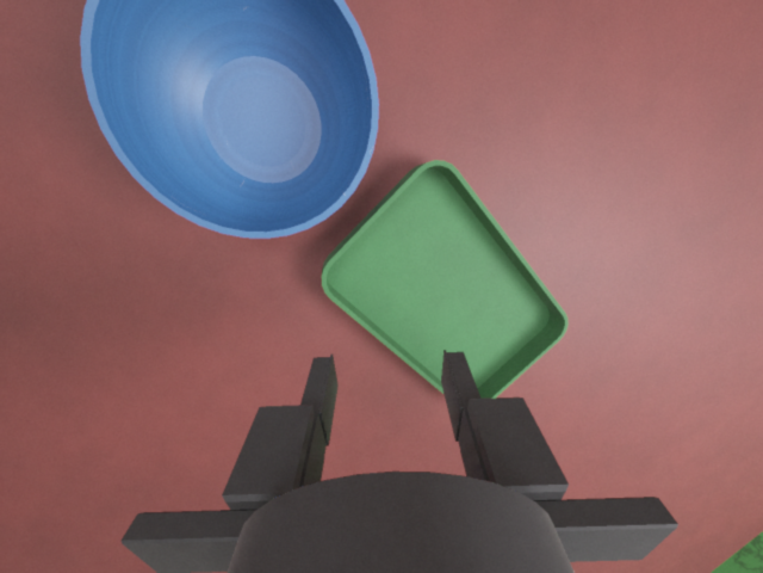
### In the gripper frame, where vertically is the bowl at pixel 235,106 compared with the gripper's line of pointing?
9.7 cm up in the tool frame.

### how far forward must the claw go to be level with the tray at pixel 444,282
9.1 cm ahead.

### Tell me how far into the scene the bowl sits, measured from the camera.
The camera is 14.7 cm from the bowl.

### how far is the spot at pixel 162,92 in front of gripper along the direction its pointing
7.4 cm along the approach axis.

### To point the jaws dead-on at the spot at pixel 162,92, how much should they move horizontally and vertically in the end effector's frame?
Shift 10.4 cm left and 10.2 cm up.

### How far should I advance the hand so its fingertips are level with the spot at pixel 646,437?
I'd say 9.7 cm.

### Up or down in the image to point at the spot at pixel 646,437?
It has to go down to point at the spot at pixel 646,437.

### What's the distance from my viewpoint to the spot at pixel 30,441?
Close to 18.6 cm.

